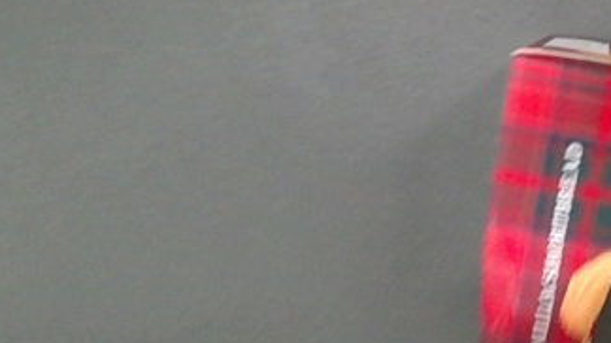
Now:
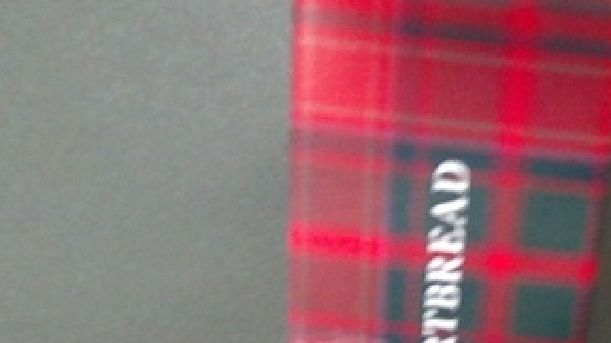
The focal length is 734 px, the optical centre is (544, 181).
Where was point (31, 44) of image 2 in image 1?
[272, 57]
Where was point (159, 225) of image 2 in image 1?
[337, 178]
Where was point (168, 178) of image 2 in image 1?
[347, 148]
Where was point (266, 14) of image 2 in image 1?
[424, 49]
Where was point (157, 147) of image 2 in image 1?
[343, 128]
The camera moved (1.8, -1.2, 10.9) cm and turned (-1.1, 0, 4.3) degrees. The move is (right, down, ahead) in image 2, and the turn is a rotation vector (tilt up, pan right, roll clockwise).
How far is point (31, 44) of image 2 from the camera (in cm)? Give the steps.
Same point in image 1: (272, 57)
Lens distortion: small
Corrected for the turn = (272, 57) rotated by (1.1, 0, -4.3) degrees = (262, 63)
Shift in x = 262 - 31 = 231 px
Pixels from centre = 262 - 544 = -282 px
Depth = (focal length * move right - pixels from centre * move ahead) / shift = (734 * 1.8 - (-282) * 10.9) / 231 = (1321.2 - (-3073.8)) / 231 = 4395 / 231 = 19.0 cm
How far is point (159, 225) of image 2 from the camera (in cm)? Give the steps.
Same point in image 1: (337, 178)
Lens distortion: small
Corrected for the turn = (337, 178) rotated by (1.1, 0, -4.3) degrees = (337, 179)
Shift in x = 337 - 159 = 178 px
Pixels from centre = 337 - 544 = -207 px
Depth = (focal length * move right - pixels from centre * move ahead) / shift = (734 * 1.8 - (-207) * 10.9) / 178 = (1321.2 - (-2256.3)) / 178 = 3577.5 / 178 = 20.1 cm
